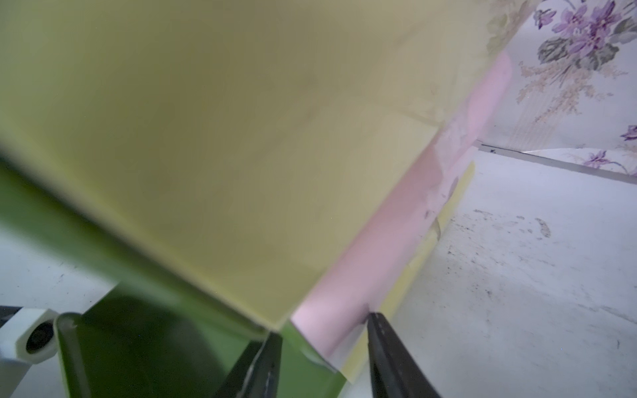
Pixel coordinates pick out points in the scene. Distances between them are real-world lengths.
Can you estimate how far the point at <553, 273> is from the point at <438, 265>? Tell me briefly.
Straight line: 92 mm.
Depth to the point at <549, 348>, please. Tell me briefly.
Roughly 163 mm.
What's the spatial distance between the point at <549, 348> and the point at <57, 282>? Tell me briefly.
Somewhere around 502 mm.
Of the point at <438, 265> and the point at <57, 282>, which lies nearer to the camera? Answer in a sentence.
The point at <438, 265> sits closer.
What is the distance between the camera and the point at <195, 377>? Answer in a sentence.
It's about 182 mm away.
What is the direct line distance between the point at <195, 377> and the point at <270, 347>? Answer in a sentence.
It's about 157 mm.
